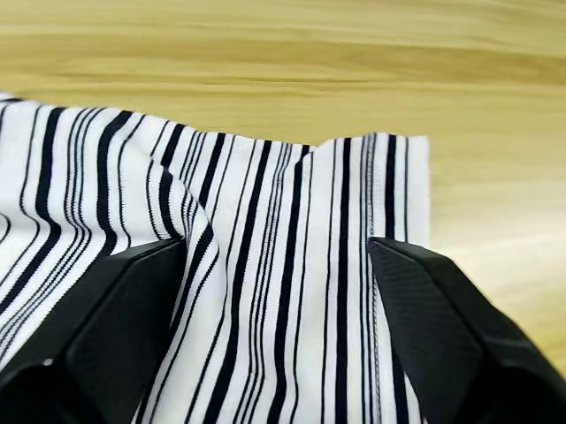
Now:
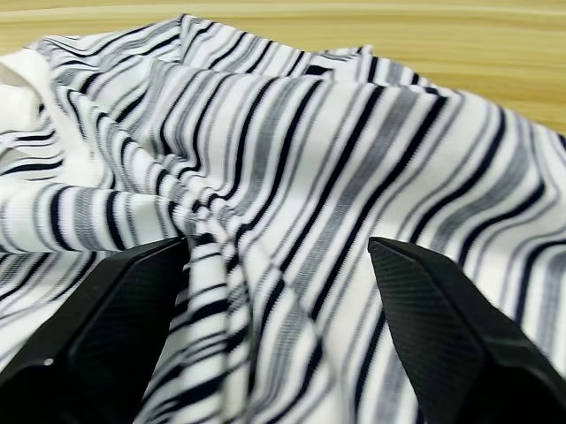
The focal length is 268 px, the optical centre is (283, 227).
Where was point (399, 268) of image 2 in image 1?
on the gripper
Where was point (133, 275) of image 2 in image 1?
on the gripper
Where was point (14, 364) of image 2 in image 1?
on the gripper
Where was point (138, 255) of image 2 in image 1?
on the gripper
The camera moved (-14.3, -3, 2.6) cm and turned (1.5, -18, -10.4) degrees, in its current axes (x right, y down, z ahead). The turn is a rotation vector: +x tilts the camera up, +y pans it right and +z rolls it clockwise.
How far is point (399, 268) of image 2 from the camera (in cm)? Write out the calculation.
In image 1: it moves with the camera, so can't triangulate
Depth by eye ~ 7.9 cm
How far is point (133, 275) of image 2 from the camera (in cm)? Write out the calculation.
In image 1: it moves with the camera, so can't triangulate
Depth by eye ~ 6.6 cm
